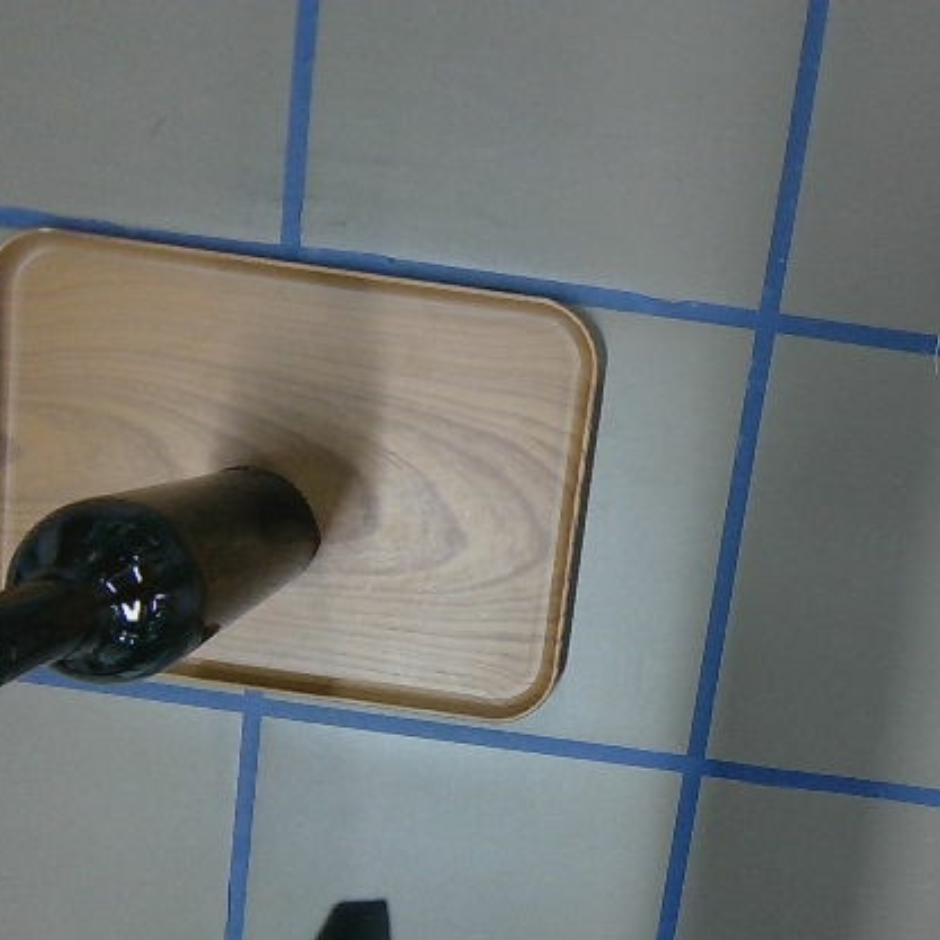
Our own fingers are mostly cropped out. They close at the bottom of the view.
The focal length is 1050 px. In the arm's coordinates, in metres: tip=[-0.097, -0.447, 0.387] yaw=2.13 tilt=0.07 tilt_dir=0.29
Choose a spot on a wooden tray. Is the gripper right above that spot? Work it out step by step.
Wooden tray: pixel (428, 412)
Going straight down, the gripper lands at: (660, 527)
Offset right in the image ≈ -0.120 m
Offset up in the image ≈ 0.061 m
Image right, in the arm's axes = (cos(yaw), sin(yaw)) = (cos(2.13), sin(2.13)) = (-0.531, 0.848)
Image up, in the arm's axes = (-sin(yaw), cos(yaw)) = (-0.848, -0.531)
Move = offset right * image right + offset up * image up = -0.120 * (-0.531, 0.848) + 0.061 * (-0.848, -0.531) = (0.012, -0.134) m
New position = tip + move = (-0.097, -0.447) + (0.012, -0.134) = (-0.085, -0.581) m
Length of the move = sqrt(0.012^2 + (-0.134)^2) = 0.135 m
Lined up (within 0.02 m)? 0.135 >= 0.02, so no
